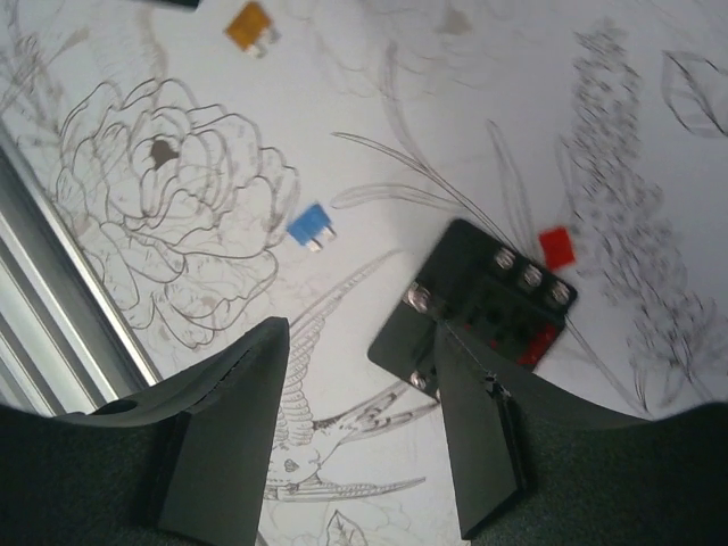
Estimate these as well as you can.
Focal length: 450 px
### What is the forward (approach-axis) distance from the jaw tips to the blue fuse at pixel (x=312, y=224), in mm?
~81 millimeters

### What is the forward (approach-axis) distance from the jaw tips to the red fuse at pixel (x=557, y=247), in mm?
~62 millimeters

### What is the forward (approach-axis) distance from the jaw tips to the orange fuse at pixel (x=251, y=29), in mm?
~140 millimeters

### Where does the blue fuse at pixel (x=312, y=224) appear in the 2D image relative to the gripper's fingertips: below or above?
Above

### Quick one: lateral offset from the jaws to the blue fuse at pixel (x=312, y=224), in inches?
Left by 0.9 inches

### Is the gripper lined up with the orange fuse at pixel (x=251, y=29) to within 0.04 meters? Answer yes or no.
No

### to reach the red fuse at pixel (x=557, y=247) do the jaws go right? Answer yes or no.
Yes

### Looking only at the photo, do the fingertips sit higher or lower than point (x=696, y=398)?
Higher

